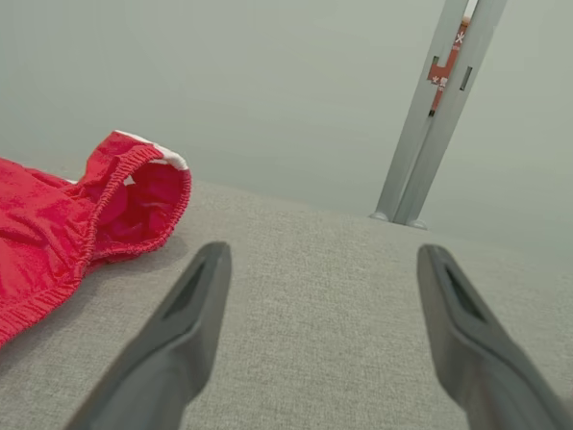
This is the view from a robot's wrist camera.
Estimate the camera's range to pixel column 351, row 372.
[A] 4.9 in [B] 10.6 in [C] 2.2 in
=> B
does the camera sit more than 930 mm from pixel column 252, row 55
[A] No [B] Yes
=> A
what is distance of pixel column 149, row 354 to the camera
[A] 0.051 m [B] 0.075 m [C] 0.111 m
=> B
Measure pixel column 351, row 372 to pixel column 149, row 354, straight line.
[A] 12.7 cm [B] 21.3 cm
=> B
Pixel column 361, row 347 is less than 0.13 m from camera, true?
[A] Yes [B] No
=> B
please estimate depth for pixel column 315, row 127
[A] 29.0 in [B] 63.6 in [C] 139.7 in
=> A
